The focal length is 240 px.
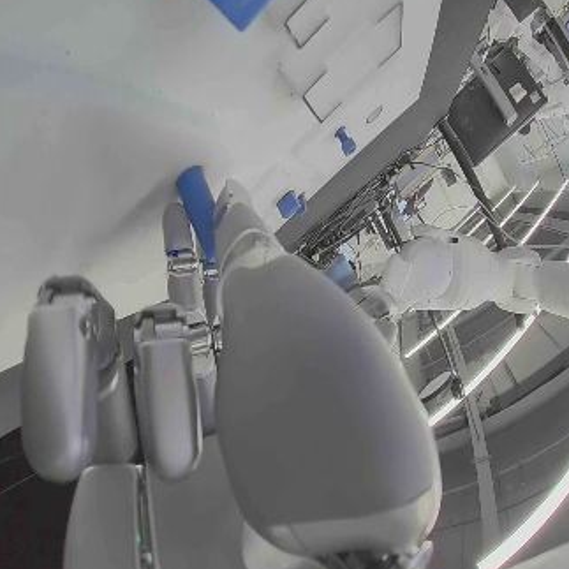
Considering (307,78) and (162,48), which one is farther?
(307,78)

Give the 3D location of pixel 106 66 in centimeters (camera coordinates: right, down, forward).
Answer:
(-5.9, -6.0, 5.4)

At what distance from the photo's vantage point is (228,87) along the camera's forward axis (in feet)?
0.328

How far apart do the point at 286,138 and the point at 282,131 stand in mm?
11

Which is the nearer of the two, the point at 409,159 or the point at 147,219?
the point at 147,219

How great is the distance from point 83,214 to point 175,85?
0.070 meters

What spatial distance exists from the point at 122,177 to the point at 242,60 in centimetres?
7.4

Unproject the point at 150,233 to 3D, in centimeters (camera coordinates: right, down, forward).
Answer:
(-9.5, -2.9, 15.1)

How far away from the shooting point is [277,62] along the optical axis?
10.3 cm

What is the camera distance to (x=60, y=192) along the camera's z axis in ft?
0.243

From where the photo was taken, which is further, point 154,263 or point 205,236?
point 154,263

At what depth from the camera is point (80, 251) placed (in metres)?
0.109

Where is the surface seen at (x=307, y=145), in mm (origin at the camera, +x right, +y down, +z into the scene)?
(21, -100, 199)

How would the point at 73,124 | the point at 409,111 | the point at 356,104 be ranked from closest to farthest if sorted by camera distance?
the point at 73,124, the point at 356,104, the point at 409,111

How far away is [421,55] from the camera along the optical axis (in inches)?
6.69

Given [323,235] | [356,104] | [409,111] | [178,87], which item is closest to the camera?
[178,87]

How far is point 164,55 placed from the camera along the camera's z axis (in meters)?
0.067

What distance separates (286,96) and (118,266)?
153 millimetres

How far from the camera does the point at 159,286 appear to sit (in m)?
0.247

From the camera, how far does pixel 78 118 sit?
0.059 m

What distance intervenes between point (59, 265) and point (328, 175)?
12.13 inches

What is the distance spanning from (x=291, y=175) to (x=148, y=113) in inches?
6.52

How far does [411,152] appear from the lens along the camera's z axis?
23.37 inches
